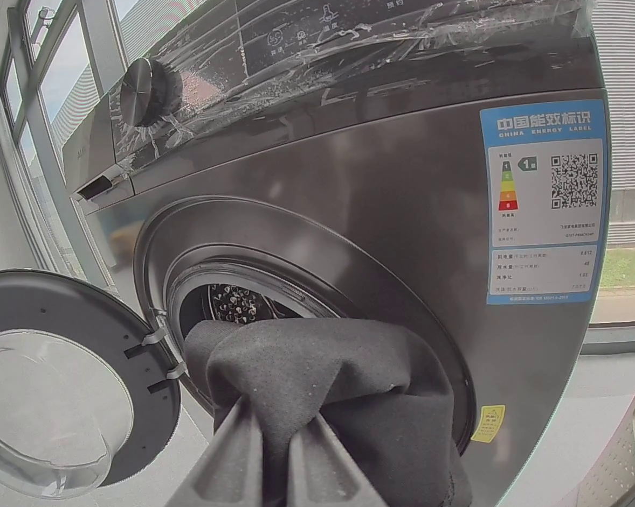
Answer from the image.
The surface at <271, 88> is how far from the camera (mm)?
147mm.
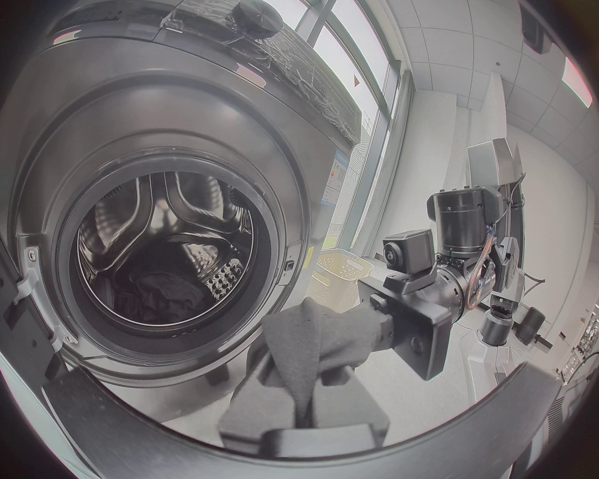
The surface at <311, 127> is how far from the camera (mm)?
213mm.
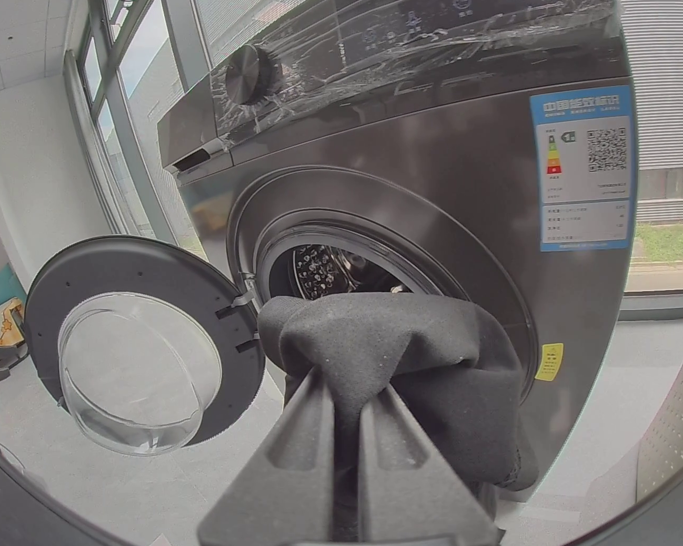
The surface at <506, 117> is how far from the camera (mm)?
139mm.
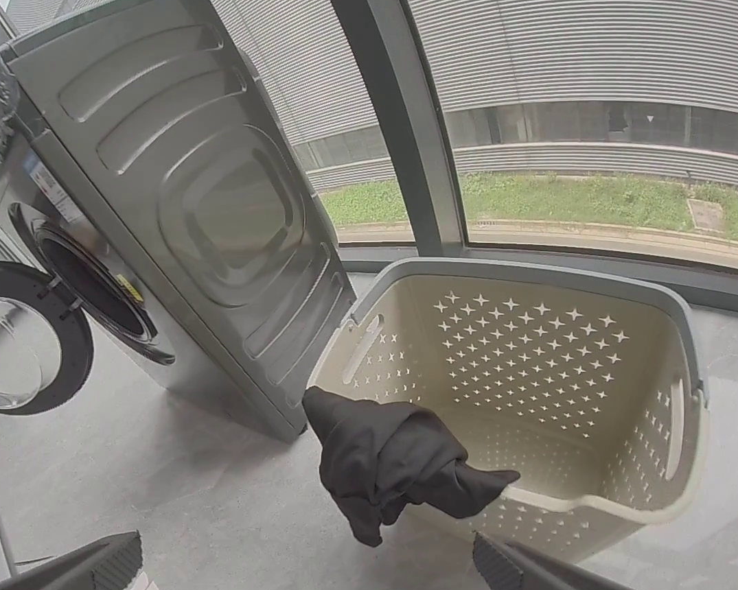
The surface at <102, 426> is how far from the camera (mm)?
967mm.
